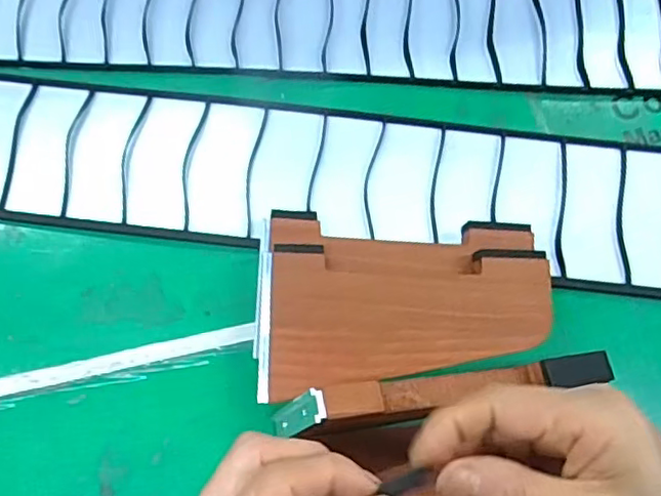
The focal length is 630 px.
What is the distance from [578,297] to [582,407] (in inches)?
6.83

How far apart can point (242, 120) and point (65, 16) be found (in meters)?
0.142

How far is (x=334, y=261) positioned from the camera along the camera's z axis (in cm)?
34.2

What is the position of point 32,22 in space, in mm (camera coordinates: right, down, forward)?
(-198, -150, 416)

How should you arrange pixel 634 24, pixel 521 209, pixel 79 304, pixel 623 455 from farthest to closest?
pixel 634 24 → pixel 521 209 → pixel 79 304 → pixel 623 455

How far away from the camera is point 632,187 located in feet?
1.321

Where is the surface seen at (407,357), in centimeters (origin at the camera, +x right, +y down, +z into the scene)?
(4.0, 5.7, 33.1)

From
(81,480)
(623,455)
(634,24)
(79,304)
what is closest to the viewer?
(623,455)

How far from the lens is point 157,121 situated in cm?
39.6

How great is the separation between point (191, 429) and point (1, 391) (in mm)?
106

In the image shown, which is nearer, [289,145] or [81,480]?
[81,480]

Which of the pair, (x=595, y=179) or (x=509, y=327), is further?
(x=595, y=179)

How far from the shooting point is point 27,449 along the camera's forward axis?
1.061ft

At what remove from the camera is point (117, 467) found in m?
0.323

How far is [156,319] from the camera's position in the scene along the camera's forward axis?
35.8 cm

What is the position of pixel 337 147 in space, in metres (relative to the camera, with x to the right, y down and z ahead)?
(0.004, -0.062, 0.397)

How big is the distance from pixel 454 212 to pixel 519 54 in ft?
0.406

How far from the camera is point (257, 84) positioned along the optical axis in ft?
1.348

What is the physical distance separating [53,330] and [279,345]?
133 millimetres

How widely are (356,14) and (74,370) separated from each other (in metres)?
0.290

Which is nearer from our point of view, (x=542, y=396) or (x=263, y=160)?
(x=542, y=396)

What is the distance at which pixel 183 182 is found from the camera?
382 millimetres

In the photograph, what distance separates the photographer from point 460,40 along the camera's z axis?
0.435 metres
